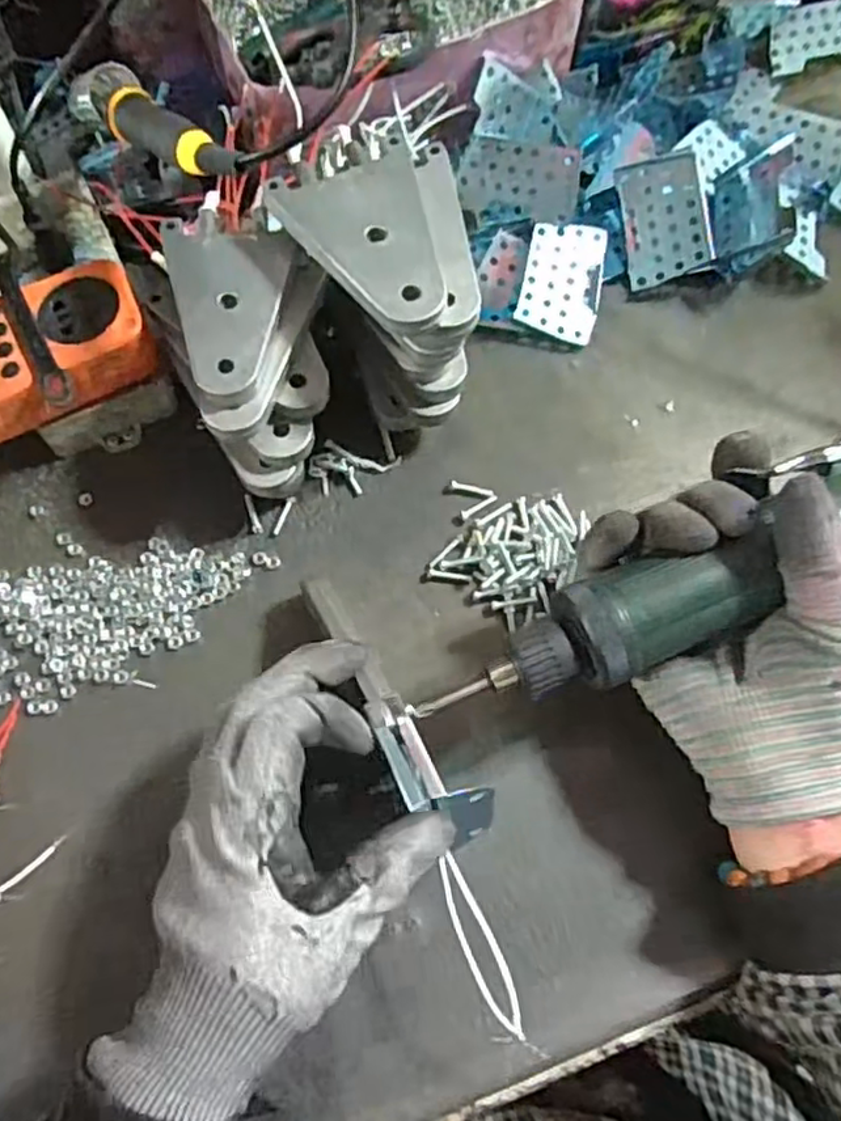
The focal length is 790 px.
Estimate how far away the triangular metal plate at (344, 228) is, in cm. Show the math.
Edges: (351, 167), (405, 335)
Actual size ≈ 7.7 cm
Apparent size = √((405 - 351)² + (335 - 167)²) = 176 px
Depth = focal length × actual size / apparent size = 790 × 7.7 / 176 = 34.6 cm
